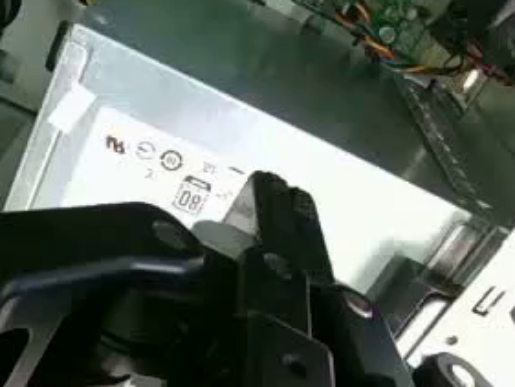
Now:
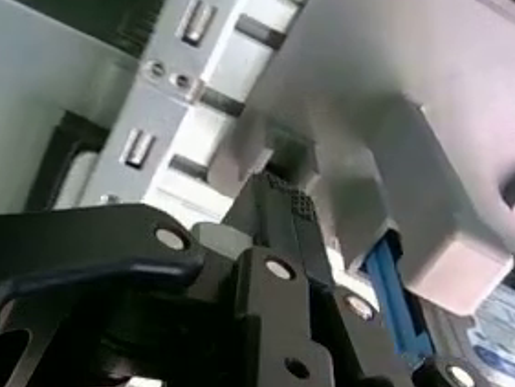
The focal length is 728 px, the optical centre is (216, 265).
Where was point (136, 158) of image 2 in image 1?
[483, 307]
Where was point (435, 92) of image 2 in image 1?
out of view
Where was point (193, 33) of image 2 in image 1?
out of view
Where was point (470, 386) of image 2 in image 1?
on the gripper
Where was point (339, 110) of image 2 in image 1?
out of view
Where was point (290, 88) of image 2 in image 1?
hidden
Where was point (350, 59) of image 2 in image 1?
out of view
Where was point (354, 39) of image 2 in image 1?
out of view
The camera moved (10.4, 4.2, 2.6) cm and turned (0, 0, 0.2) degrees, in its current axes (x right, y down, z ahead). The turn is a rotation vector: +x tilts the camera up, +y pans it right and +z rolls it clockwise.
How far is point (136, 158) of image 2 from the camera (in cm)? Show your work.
In image 1: (483, 307)
Lens distortion: small
With the camera's turn undone = (483, 307) rotated by (0, 0, -0.2) degrees = (483, 306)
Parallax in x = 483 - 136 = 347 px
Pixels from centre = 483 - 216 = 267 px
Depth = (focal length · move right - pixels from centre · move ahead) / parallax = (728 · 10.4 - 267 · 2.6) / 347 = (7571.2 - 694.2) / 347 = 6877 / 347 = 19.8 cm
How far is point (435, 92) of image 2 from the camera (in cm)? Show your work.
In image 1: out of view, so can't triangulate
Estimated depth ≈ 35.3 cm
